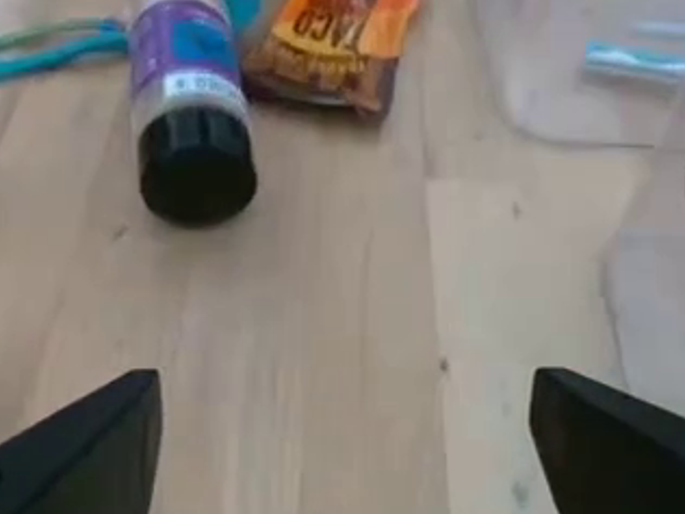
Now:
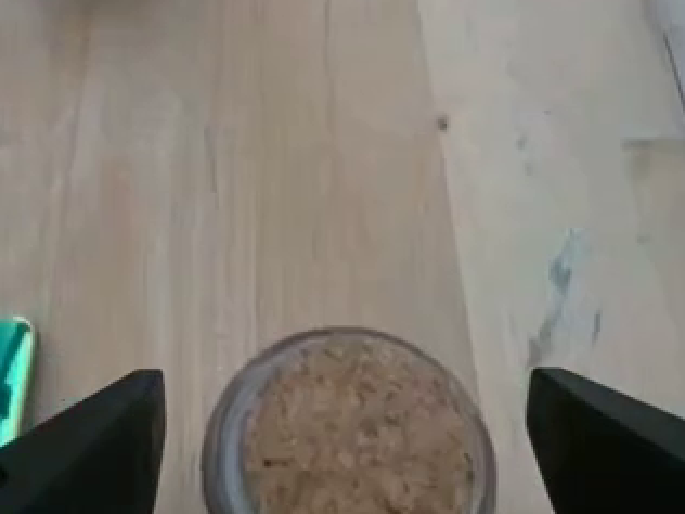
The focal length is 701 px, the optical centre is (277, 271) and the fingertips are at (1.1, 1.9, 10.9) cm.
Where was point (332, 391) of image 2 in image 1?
out of view
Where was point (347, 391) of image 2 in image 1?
out of view
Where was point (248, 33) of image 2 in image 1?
[305, 280]
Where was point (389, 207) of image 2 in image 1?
[399, 430]
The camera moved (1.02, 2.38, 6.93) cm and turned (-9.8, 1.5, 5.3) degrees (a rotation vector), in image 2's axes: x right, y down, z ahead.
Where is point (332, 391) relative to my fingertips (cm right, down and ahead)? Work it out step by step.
Match in image 1: out of view, so can't triangulate
Depth ≈ 9.1 cm
Right of the camera = (x - centre x) · depth / focal length = (332 - 277) · 9.1 / 701 = 0.7 cm
Down from the camera = (y - centre y) · depth / focal length = (391 - 271) · 9.1 / 701 = 1.6 cm
Offset = (right, down, depth) - fingertips = (0.7, 1.6, 9.1) - (1.1, 1.9, 10.9) = (-0.4, -0.3, -1.8) cm
Between the fingers? yes
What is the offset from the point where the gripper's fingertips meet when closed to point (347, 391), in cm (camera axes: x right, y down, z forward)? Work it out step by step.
Match in image 1: out of view, so can't triangulate
Depth ≈ 9.1 cm
Right of the camera = (x - centre x) · depth / focal length = (347 - 277) · 9.1 / 701 = 0.9 cm
Down from the camera = (y - centre y) · depth / focal length = (391 - 271) · 9.1 / 701 = 1.6 cm
Offset = (right, down, depth) - fingertips = (0.9, 1.6, 9.1) - (1.1, 1.9, 10.9) = (-0.2, -0.3, -1.8) cm
Between the fingers? yes
